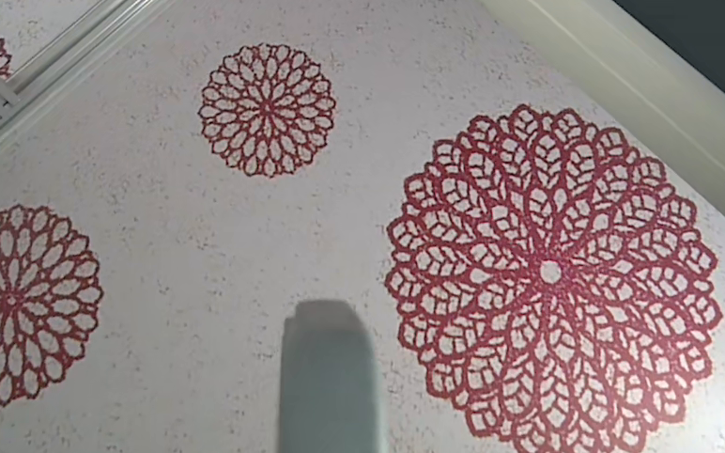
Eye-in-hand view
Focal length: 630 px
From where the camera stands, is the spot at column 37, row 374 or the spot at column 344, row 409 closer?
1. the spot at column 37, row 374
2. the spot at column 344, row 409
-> 2. the spot at column 344, row 409
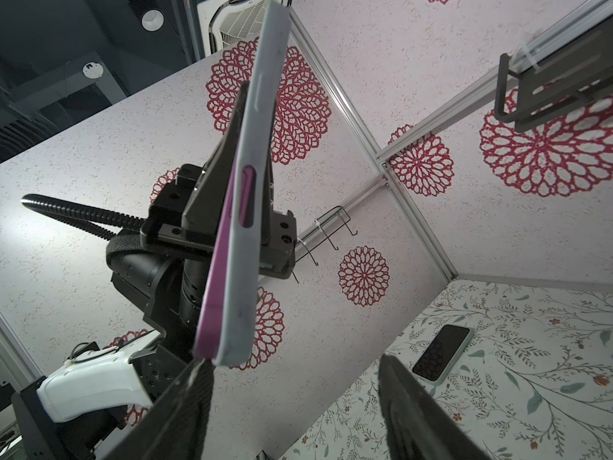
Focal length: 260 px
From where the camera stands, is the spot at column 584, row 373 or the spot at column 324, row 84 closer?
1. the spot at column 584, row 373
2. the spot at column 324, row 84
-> 1. the spot at column 584, row 373
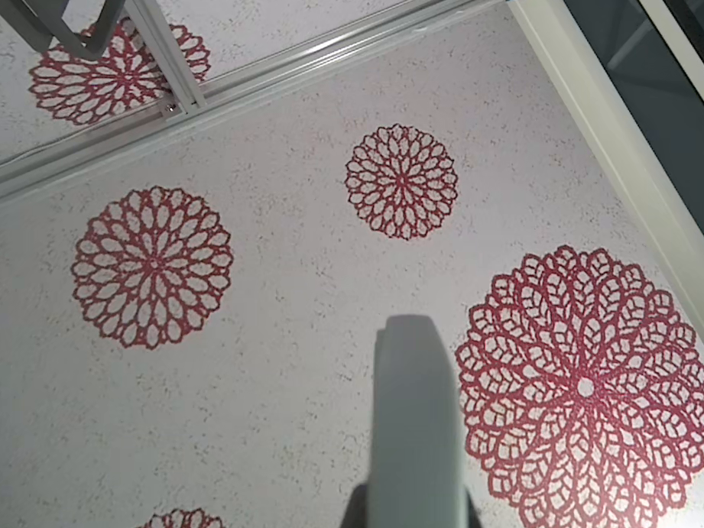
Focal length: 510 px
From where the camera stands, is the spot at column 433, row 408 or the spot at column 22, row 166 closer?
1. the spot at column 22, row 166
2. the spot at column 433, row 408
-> 2. the spot at column 433, row 408
